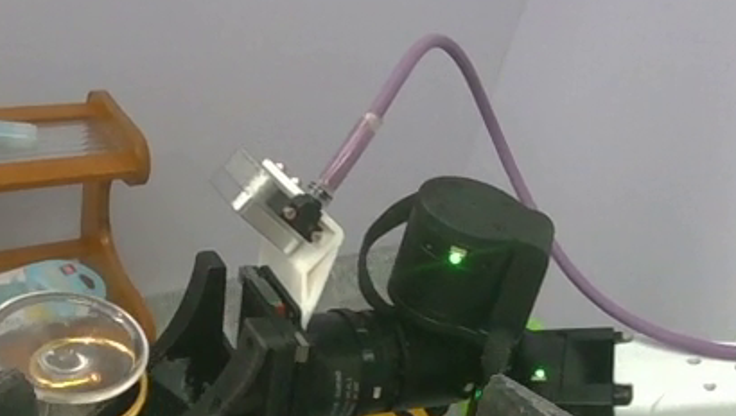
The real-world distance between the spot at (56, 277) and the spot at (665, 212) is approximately 25.2 in.
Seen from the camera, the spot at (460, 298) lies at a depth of 14.3 in.
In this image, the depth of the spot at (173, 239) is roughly 34.1 in.
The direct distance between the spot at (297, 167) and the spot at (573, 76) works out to 13.5 in.
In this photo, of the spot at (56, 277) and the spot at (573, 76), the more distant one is the spot at (573, 76).
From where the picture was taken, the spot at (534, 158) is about 40.2 in away.
